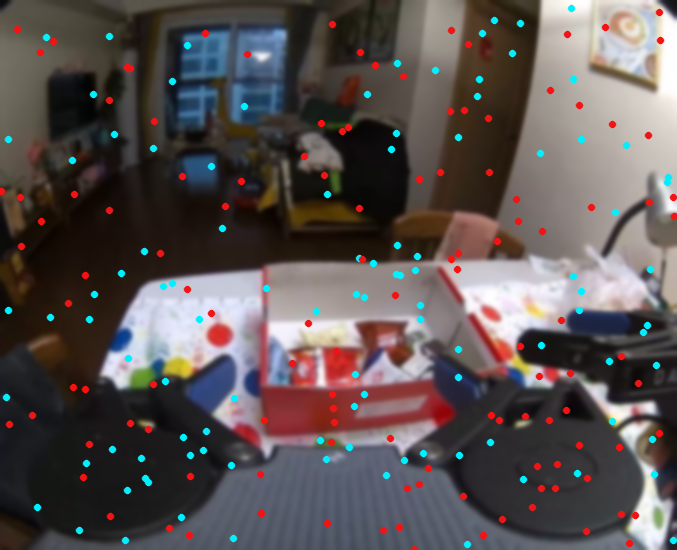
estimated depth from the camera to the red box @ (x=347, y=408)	0.32 m.
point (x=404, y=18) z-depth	1.67 m.
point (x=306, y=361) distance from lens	0.38 m.
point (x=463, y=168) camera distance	2.26 m.
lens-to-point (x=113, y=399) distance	0.07 m.
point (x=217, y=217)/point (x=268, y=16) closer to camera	Point (x=217, y=217).
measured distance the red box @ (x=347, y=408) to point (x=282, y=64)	4.91 m.
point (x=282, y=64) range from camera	3.82 m.
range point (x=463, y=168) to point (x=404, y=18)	1.29 m.
